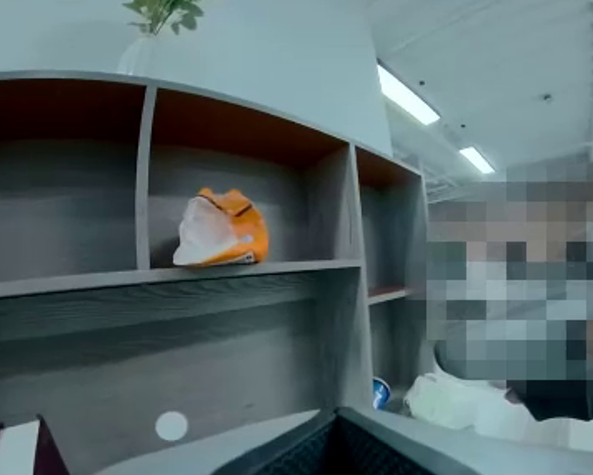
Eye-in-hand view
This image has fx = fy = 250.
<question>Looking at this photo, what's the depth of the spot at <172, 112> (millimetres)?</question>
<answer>The camera is 311 millimetres from the spot at <172, 112>.</answer>
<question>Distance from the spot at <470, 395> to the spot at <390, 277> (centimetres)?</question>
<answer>My estimate is 35.0 centimetres.</answer>
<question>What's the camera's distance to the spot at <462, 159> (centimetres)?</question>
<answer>Maybe 373.9 centimetres.</answer>
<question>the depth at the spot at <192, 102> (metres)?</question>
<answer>Somewhere near 0.301 metres.</answer>
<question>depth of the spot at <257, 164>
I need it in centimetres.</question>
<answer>It's roughly 47.3 centimetres from the lens.</answer>
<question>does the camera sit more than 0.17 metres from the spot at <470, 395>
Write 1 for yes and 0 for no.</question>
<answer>1</answer>
